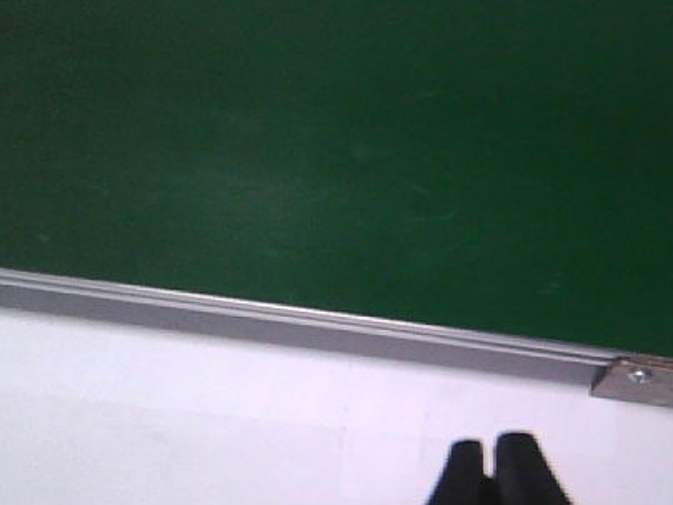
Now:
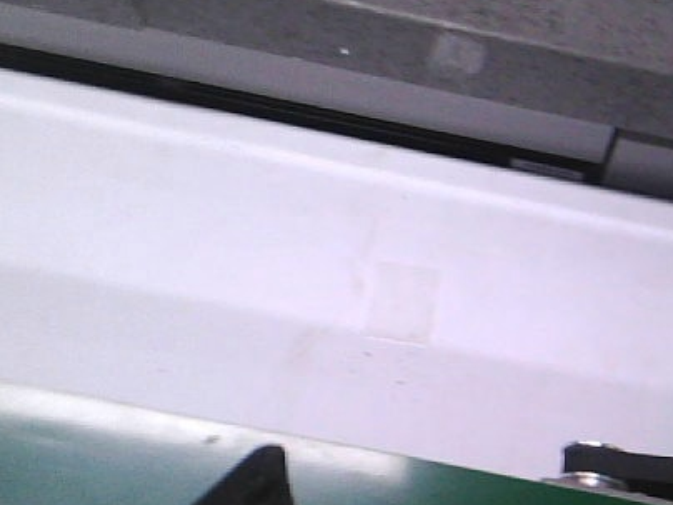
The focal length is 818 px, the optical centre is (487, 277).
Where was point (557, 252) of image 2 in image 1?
out of view
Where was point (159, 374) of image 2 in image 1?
out of view
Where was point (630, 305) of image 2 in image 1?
out of view
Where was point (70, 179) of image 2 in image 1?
out of view
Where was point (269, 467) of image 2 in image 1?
on the gripper
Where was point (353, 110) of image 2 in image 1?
out of view
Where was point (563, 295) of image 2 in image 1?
out of view
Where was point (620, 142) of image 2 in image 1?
out of view
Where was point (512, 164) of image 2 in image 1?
out of view
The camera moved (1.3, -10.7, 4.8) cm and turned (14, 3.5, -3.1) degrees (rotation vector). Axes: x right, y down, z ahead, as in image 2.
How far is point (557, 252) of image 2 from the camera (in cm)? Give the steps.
Match in image 1: out of view, so can't triangulate
Depth ~ 40.5 cm
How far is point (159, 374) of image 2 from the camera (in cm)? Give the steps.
Match in image 1: out of view, so can't triangulate
Depth ~ 34.3 cm
